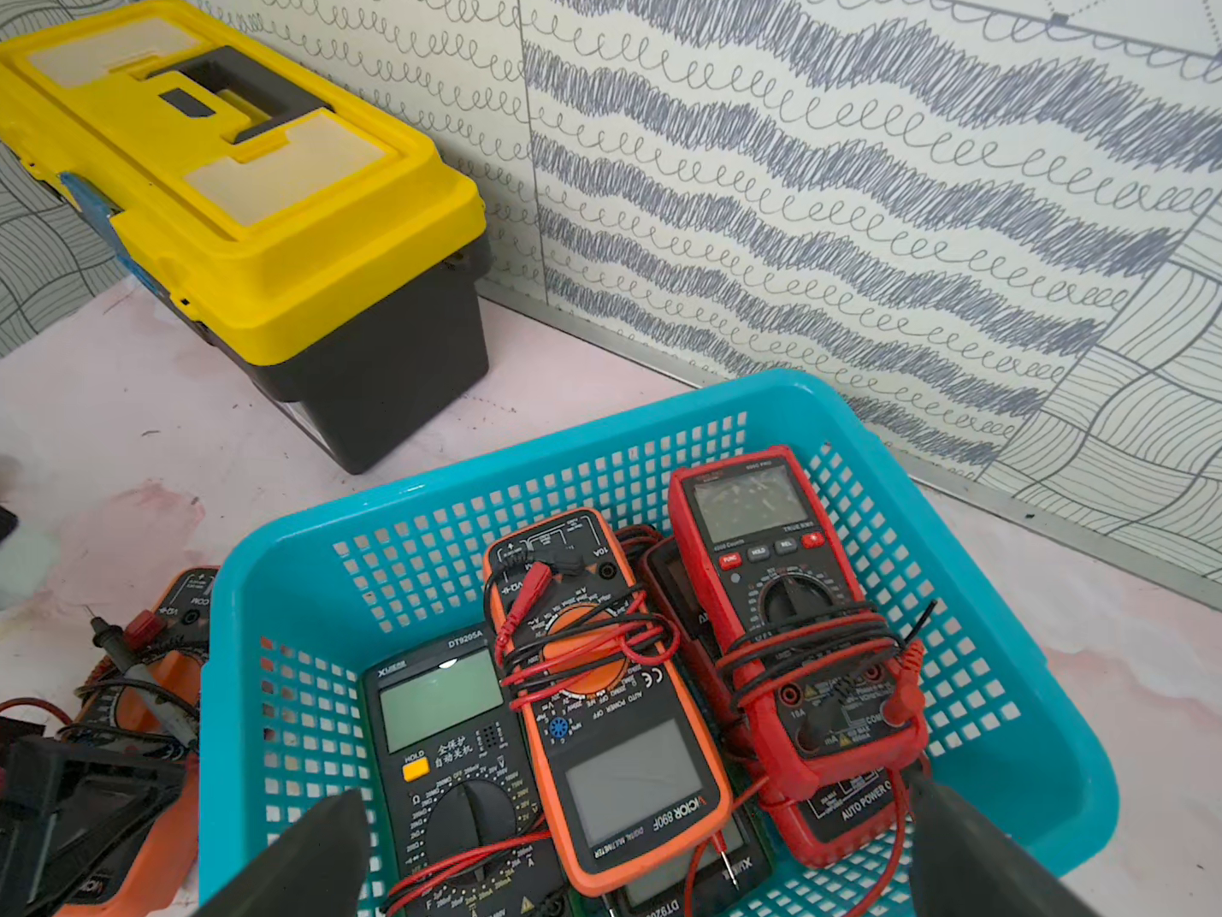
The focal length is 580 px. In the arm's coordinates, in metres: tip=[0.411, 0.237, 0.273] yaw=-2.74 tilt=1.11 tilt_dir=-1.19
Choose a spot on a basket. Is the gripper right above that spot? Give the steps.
Basket: at (528, 455)
Going straight down, the gripper lands at: (608, 910)
Gap right in the picture ~ -0.052 m
Gap up in the picture ~ 0.193 m
Picture right, in the arm's axes = (cos(yaw), sin(yaw)) = (cos(-2.74), sin(-2.74)) = (-0.920, -0.391)
Picture up, in the arm's axes = (-sin(yaw), cos(yaw)) = (0.391, -0.920)
Move = gap right * picture right + gap up * picture up = -0.052 * (-0.920, -0.391) + 0.193 * (0.391, -0.920) = (0.123, -0.157) m
Target = tip + move = (0.411, 0.237) + (0.123, -0.157) = (0.534, 0.080) m
Length of the move = sqrt(0.123**2 + (-0.157)**2) = 0.199 m
Lined up (within 0.02 m)? 0.199 >= 0.02, so no
